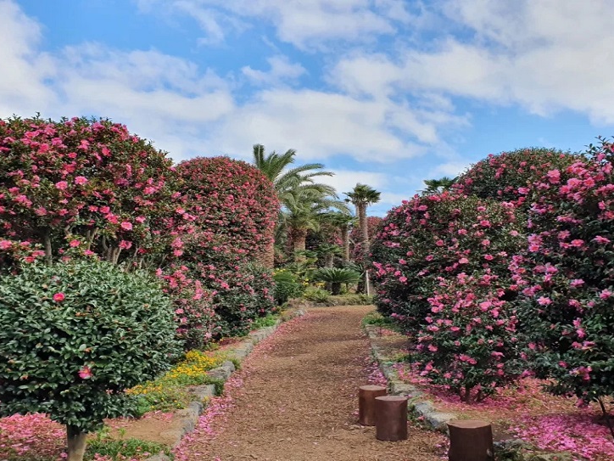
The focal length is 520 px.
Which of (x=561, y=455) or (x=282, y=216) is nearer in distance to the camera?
(x=561, y=455)

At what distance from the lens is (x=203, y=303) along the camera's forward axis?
8980 mm

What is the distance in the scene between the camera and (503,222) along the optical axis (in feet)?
27.0

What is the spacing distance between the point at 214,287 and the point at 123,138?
13.6 ft

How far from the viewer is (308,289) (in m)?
21.0

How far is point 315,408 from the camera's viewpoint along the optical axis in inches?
260

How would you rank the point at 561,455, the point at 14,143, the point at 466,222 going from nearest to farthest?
the point at 561,455, the point at 14,143, the point at 466,222

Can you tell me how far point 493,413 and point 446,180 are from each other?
538 inches

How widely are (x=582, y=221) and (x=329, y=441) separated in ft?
10.6

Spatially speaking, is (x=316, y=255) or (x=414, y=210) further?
(x=316, y=255)

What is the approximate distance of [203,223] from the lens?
472 inches

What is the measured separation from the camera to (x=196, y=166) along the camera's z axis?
41.1 feet

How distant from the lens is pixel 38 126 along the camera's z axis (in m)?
6.49

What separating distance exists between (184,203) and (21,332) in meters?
5.21

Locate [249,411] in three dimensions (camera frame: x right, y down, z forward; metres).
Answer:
(-0.71, 2.27, 6.55)

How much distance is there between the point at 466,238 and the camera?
26.6 feet

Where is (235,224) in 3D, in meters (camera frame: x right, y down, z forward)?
(-1.75, -0.15, 12.85)

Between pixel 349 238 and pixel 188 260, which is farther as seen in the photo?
pixel 349 238

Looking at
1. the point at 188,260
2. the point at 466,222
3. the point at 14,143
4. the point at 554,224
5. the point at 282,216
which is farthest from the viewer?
the point at 282,216

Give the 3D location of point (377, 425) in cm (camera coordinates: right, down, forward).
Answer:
(71, 196, 518)

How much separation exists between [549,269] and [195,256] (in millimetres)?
7089

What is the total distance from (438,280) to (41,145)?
589 cm

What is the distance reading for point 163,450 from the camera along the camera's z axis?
450 centimetres
